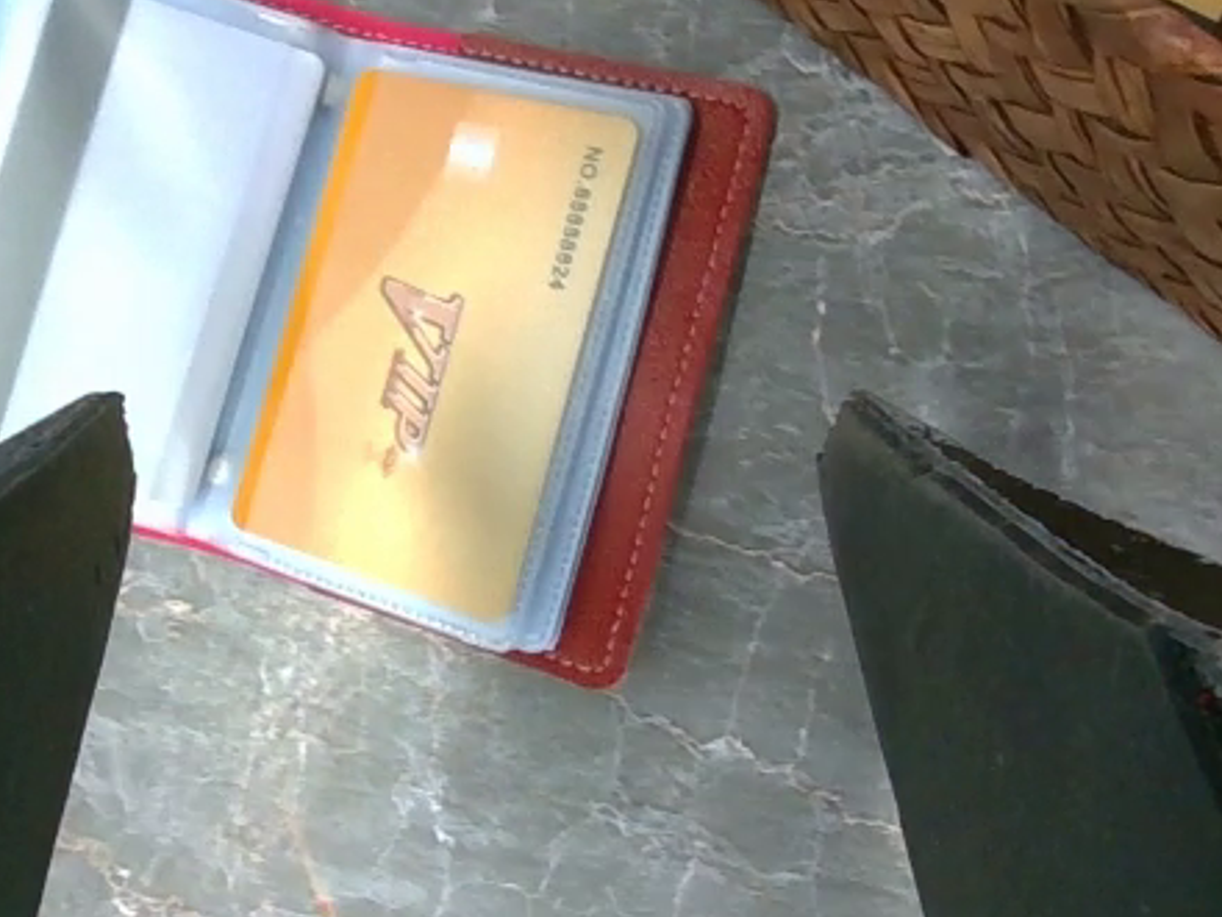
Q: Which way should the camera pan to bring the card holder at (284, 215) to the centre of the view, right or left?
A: left
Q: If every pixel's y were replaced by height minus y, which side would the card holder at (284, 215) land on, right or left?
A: left
